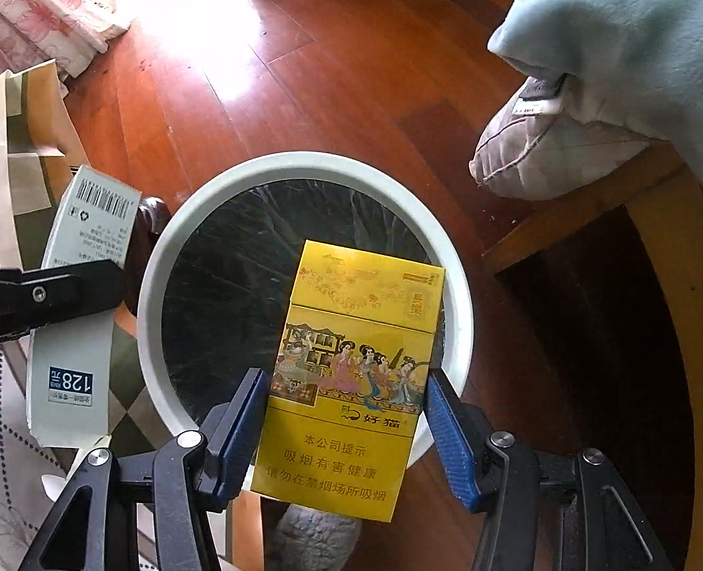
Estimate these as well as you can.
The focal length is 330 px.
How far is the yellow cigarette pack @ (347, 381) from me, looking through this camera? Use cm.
Estimated at 11.0 centimetres.

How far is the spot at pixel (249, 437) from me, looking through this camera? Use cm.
Estimated at 8.7 centimetres.

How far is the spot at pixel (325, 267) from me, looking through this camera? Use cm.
Estimated at 12.1 centimetres.

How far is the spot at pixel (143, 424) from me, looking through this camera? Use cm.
Estimated at 24.6 centimetres.

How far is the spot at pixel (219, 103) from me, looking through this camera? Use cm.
Estimated at 56.1 centimetres.

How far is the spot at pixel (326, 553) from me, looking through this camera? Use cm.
Estimated at 36.0 centimetres.

